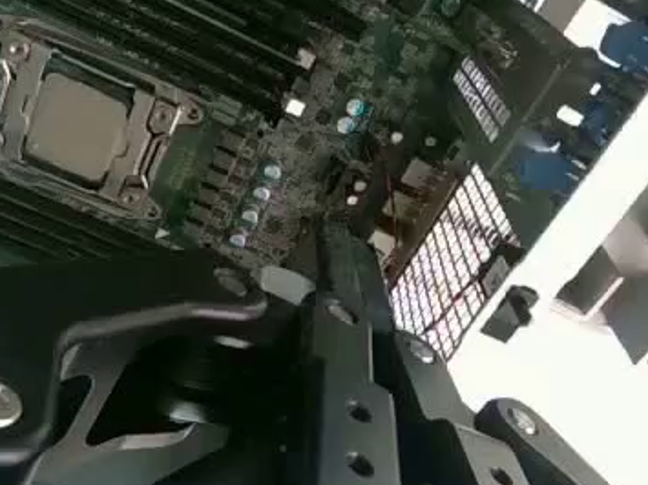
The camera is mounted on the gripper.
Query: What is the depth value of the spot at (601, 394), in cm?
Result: Approximately 44.6 cm.
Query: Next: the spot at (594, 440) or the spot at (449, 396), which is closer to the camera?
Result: The spot at (449, 396).
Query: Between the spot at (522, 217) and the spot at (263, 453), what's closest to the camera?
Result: The spot at (263, 453).
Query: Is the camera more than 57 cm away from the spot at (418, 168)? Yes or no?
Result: No.
